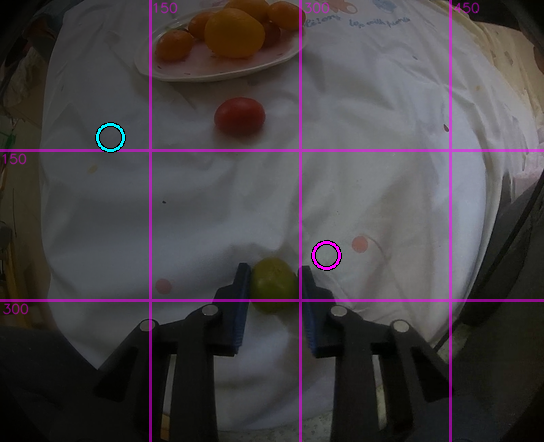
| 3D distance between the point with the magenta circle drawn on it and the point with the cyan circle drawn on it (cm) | 20 |
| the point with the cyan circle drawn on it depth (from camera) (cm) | 13 |
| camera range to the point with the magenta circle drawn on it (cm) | 13 |
